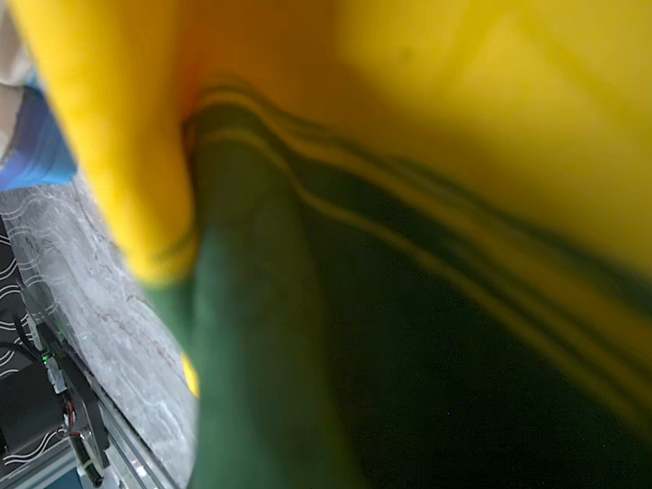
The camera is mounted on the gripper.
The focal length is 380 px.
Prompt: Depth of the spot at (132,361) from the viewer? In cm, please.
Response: 17.6 centimeters

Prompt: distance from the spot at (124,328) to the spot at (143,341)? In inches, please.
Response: 0.9 inches

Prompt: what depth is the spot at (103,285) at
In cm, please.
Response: 17.3 centimeters

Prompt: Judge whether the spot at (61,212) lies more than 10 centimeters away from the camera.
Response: yes

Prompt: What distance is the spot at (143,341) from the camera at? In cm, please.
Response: 15.5 centimeters

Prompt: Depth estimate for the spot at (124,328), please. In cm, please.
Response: 16.9 centimeters

